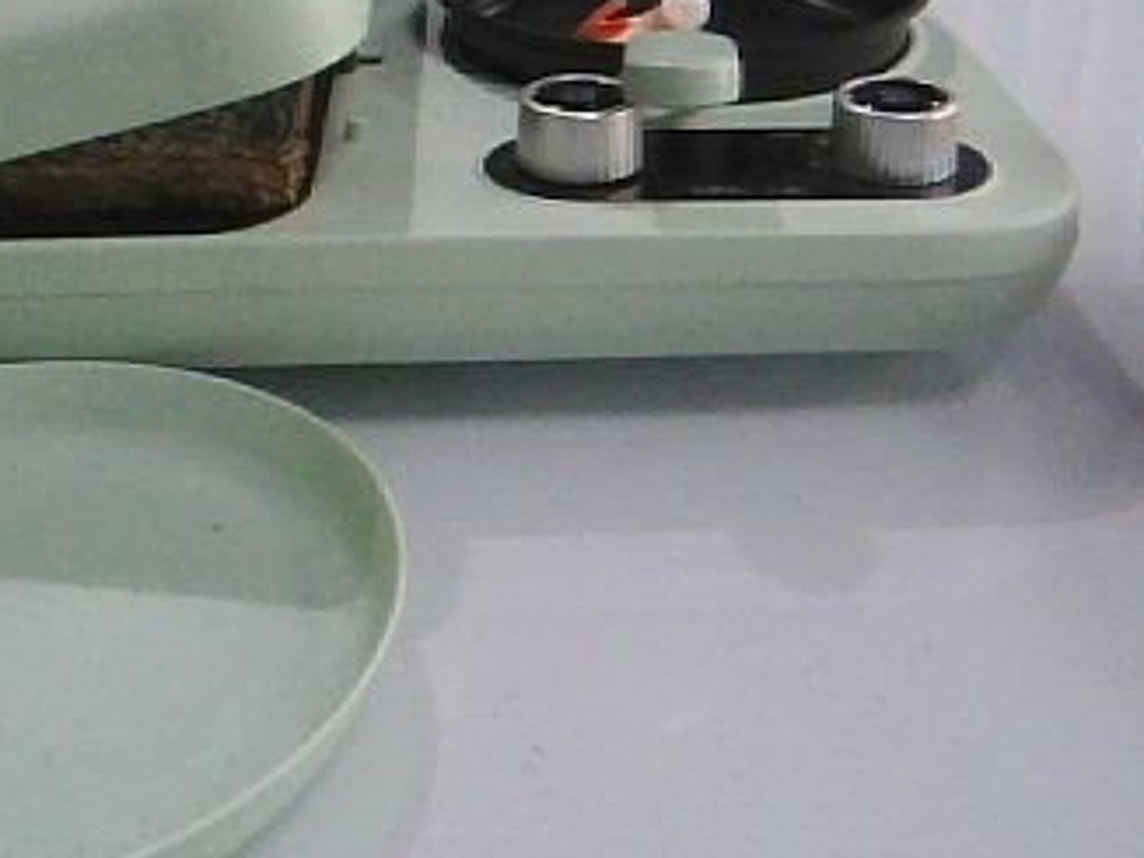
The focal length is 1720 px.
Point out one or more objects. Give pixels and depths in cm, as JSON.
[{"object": "green breakfast maker base", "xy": [425, 239], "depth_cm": 42.7}, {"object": "black round frying pan", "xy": [813, 5], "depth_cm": 61.2}]
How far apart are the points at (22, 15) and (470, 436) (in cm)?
15.6
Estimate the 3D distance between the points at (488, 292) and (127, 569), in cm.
10.9
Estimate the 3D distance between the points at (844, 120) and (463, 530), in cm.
14.6
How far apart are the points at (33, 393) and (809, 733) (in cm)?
20.9
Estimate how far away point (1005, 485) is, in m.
0.432
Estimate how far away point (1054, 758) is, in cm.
34.1
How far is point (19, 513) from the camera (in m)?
0.408
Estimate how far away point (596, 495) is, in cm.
43.0
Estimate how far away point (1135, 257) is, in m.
0.553
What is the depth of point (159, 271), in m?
0.421
